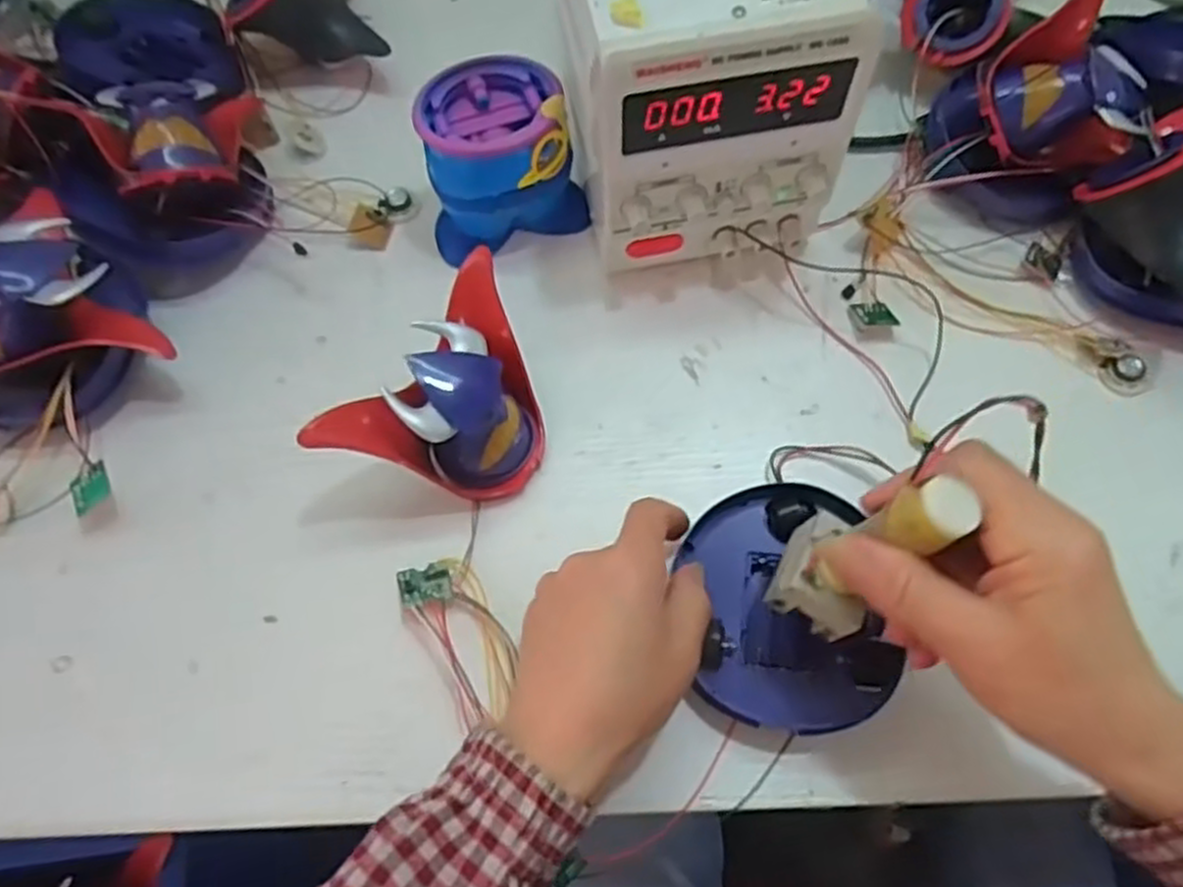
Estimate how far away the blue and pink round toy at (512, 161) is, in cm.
45.9
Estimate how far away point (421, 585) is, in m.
0.386
